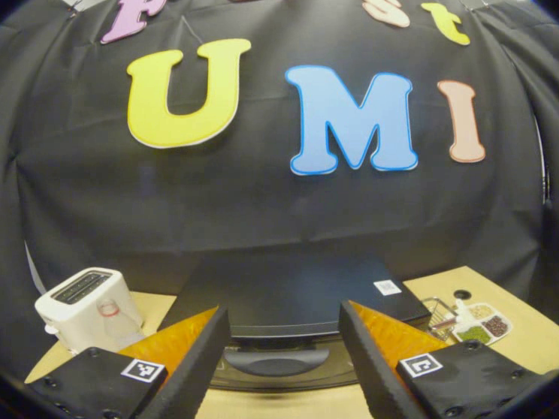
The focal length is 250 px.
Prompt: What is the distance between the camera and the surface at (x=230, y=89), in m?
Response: In this image, the depth of the surface at (x=230, y=89) is roughly 0.479 meters.

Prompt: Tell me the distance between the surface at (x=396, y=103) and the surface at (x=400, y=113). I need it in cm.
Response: The segment joining the surface at (x=396, y=103) and the surface at (x=400, y=113) has a length of 2.9 centimeters.

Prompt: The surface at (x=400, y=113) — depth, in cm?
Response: Measured from the camera, the surface at (x=400, y=113) is 52.7 centimeters away.

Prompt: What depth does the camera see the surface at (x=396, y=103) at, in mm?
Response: The surface at (x=396, y=103) sits 521 millimeters from the camera.

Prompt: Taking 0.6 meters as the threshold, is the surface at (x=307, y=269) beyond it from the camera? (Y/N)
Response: N

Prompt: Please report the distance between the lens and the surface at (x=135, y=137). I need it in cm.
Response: The surface at (x=135, y=137) appears at a camera distance of 47.6 centimeters.

